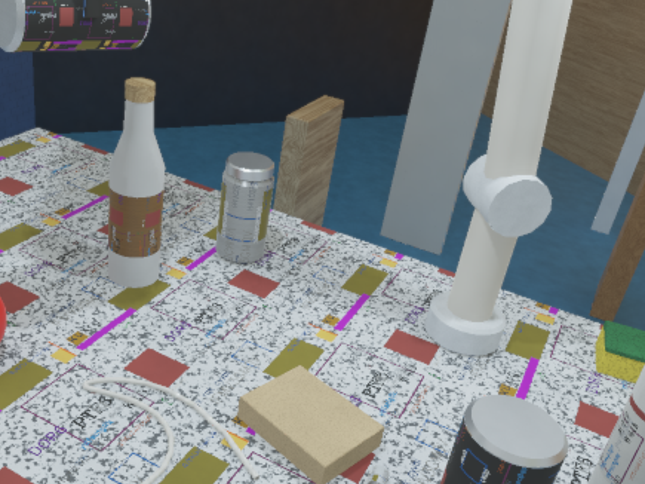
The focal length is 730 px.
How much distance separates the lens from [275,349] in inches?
30.12

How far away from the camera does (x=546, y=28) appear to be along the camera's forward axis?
0.66 meters

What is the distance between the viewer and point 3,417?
0.61 meters

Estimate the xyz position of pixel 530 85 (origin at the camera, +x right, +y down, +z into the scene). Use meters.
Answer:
(0.183, -0.139, 0.685)

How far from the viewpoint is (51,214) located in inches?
36.84

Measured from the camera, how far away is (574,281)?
9.119 feet

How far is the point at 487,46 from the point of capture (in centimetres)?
243.5

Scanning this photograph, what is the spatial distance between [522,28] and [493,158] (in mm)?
124

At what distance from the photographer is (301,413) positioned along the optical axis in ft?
2.13

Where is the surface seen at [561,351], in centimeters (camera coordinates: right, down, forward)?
(26.3, 12.2, 85.3)

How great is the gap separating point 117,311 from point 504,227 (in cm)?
40.8

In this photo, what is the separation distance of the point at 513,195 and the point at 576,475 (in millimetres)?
259

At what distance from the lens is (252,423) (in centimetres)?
65.3

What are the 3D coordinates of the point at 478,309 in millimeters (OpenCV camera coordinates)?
(163, 72, 803)

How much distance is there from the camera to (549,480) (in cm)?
54.1
